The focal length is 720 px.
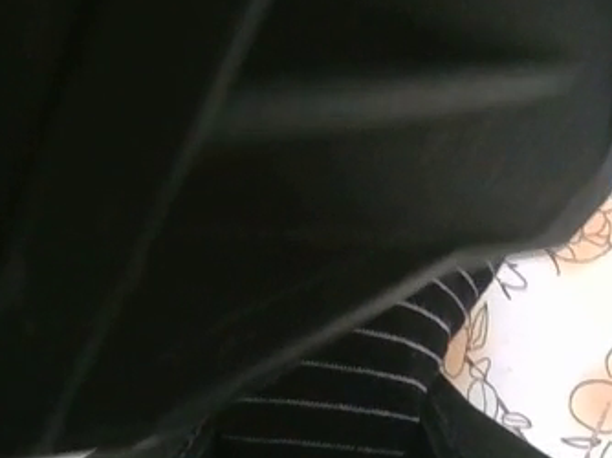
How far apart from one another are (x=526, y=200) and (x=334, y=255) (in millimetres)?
24

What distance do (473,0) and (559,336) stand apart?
10.5 cm

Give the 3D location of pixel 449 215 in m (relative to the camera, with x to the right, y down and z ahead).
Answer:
(0.014, -0.001, 0.072)

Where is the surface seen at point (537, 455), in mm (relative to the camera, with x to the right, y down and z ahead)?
(29, 28, 88)

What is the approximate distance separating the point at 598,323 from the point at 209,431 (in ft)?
0.279

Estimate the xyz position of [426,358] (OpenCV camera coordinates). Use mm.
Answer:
(18, 20, 107)

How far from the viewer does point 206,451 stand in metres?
0.094

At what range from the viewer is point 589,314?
0.469 feet

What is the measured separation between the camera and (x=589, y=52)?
0.066 meters

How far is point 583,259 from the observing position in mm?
142

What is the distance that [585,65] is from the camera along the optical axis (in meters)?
0.067

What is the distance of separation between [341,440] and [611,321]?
0.071 meters

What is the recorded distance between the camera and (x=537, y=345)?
0.477 feet

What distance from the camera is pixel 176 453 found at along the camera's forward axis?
0.292 feet

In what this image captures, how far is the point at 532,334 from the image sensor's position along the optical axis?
0.477ft

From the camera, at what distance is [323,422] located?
102mm
